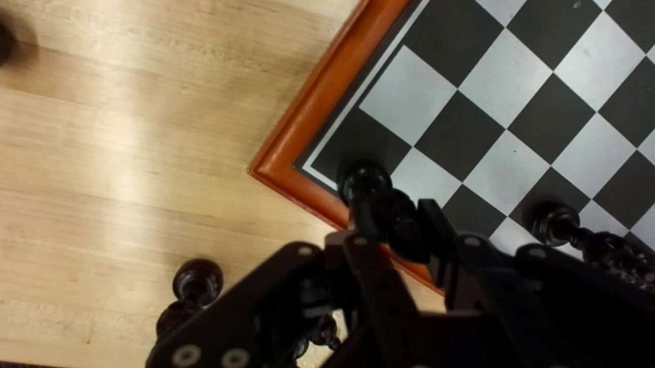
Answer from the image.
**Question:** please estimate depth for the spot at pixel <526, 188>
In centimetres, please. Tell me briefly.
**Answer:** The camera is separated from the spot at pixel <526, 188> by 23.1cm.

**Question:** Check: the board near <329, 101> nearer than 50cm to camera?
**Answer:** Yes.

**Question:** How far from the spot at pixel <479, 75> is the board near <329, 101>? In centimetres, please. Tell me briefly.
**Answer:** The distance of the board near <329, 101> from the spot at pixel <479, 75> is about 8.4cm.

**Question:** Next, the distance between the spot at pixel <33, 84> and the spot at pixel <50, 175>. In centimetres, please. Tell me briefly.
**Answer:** Straight-line distance, the spot at pixel <33, 84> to the spot at pixel <50, 175>: 5.2cm.

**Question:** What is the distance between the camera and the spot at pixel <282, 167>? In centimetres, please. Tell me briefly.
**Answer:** Seen from the camera, the spot at pixel <282, 167> lies at a depth of 21.8cm.

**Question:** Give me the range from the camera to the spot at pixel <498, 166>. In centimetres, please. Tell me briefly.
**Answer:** Looking through the camera, the spot at pixel <498, 166> is about 22.5cm away.

